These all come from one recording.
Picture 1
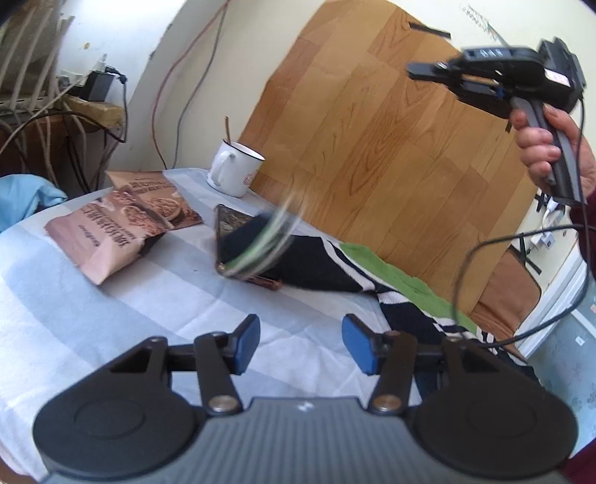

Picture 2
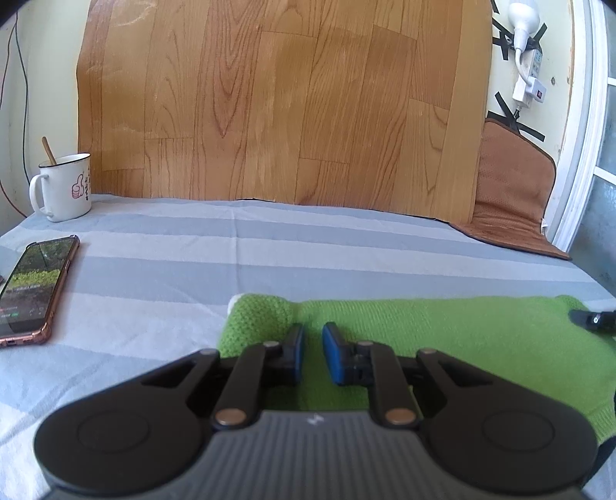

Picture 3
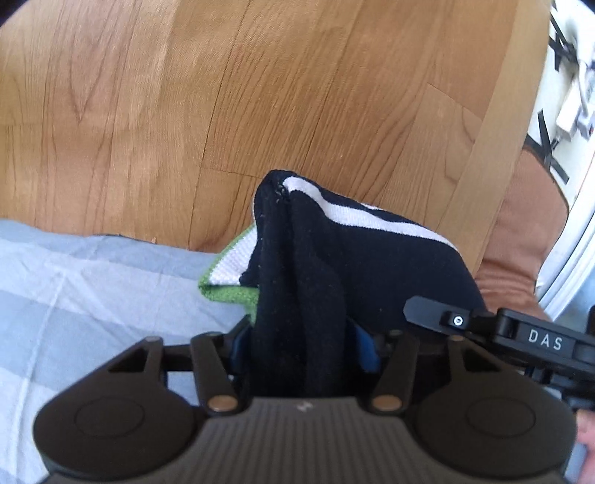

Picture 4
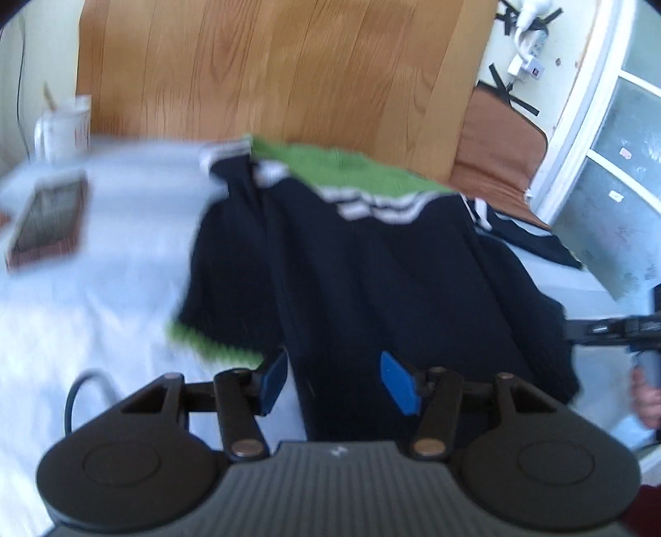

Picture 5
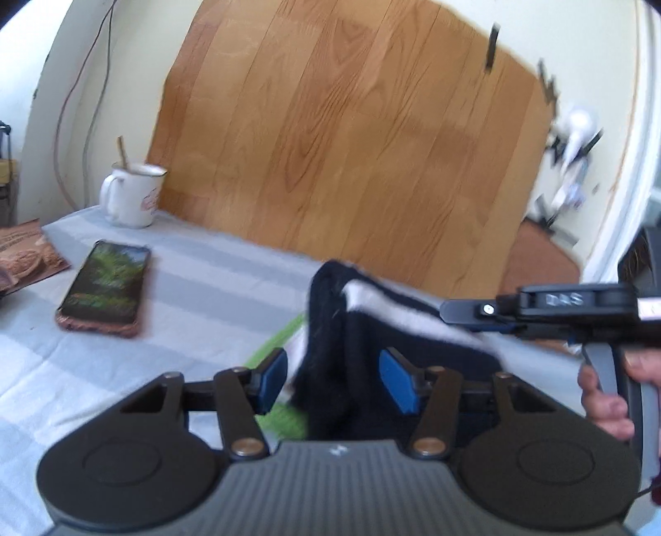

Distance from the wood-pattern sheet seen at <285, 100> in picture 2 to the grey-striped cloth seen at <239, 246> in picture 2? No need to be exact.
A string stretched from the grey-striped cloth seen at <239, 246> in picture 2 to the wood-pattern sheet seen at <285, 100> in picture 2 would measure 0.26 metres.
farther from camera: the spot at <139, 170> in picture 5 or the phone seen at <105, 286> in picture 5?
Comparing the spot at <139, 170> in picture 5 with the phone seen at <105, 286> in picture 5, the object at greater depth is the spot at <139, 170> in picture 5.
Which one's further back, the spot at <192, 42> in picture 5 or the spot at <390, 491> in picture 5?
Of the spot at <192, 42> in picture 5 and the spot at <390, 491> in picture 5, the more remote from the camera is the spot at <192, 42> in picture 5.
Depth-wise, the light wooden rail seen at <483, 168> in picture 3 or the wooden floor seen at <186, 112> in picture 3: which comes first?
Weighing the light wooden rail seen at <483, 168> in picture 3 against the wooden floor seen at <186, 112> in picture 3 for camera distance, the nearer is the wooden floor.
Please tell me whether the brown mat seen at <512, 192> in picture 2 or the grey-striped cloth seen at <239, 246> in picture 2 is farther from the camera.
Between the brown mat seen at <512, 192> in picture 2 and the grey-striped cloth seen at <239, 246> in picture 2, the more distant from the lens is the brown mat.
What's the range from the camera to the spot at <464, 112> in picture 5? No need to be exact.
The camera depth at the spot at <464, 112> in picture 5 is 0.49 metres.
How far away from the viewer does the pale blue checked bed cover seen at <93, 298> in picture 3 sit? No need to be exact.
The pale blue checked bed cover seen at <93, 298> in picture 3 has a depth from the camera of 0.15 metres.
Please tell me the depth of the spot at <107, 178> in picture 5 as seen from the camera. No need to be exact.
The estimated depth of the spot at <107, 178> in picture 5 from the camera is 0.32 metres.
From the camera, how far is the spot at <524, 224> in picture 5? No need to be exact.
Looking through the camera, the spot at <524, 224> in picture 5 is about 0.59 metres away.
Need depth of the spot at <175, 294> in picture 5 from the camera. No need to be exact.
From the look of it, the spot at <175, 294> in picture 5 is 0.28 metres from the camera.
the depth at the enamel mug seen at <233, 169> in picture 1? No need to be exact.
The estimated depth of the enamel mug seen at <233, 169> in picture 1 from the camera is 0.45 metres.
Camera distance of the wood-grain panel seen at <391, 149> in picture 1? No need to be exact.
The wood-grain panel seen at <391, 149> in picture 1 appears at a camera distance of 0.56 metres.
